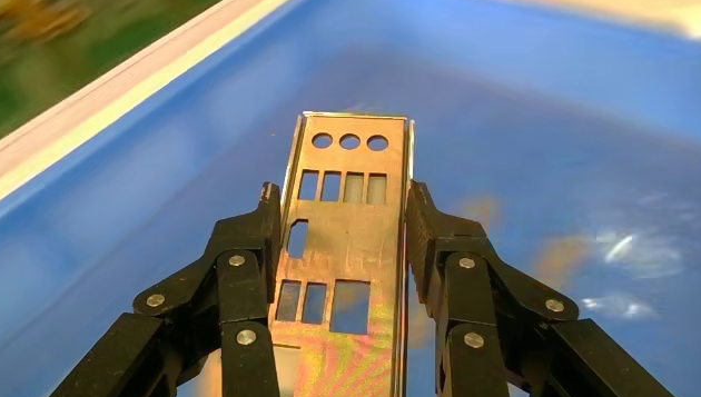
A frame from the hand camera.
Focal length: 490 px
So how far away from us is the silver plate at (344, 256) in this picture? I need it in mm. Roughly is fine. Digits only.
167
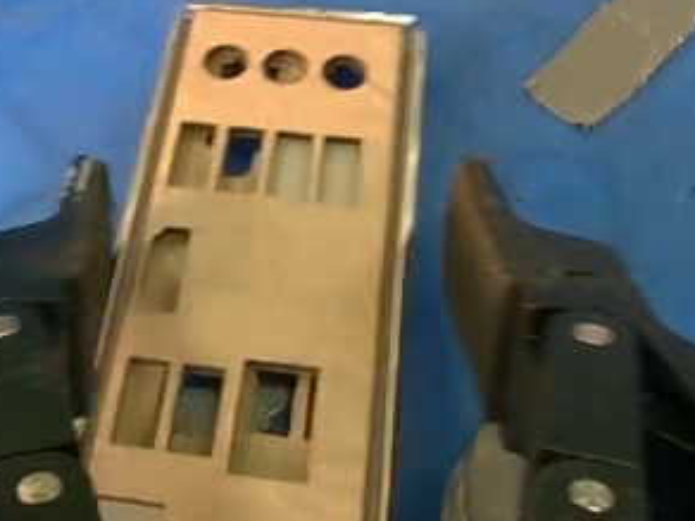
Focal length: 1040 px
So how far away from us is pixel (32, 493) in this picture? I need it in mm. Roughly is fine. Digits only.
94
